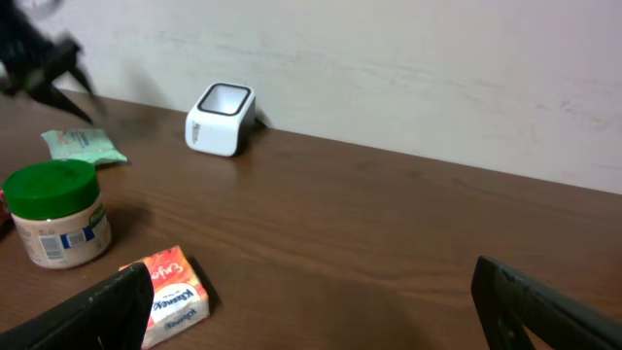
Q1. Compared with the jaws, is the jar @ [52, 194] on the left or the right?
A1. left

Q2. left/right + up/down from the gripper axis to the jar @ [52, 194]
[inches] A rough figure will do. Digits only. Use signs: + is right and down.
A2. (-8, 2)

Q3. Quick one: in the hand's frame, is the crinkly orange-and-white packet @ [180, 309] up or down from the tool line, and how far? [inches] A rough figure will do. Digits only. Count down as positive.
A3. 5

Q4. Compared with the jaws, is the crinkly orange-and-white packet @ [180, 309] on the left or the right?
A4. left

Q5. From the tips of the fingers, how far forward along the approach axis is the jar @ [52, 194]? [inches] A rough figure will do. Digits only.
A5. 6

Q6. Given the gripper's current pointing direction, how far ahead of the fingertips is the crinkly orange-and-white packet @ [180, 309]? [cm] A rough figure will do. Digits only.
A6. 10

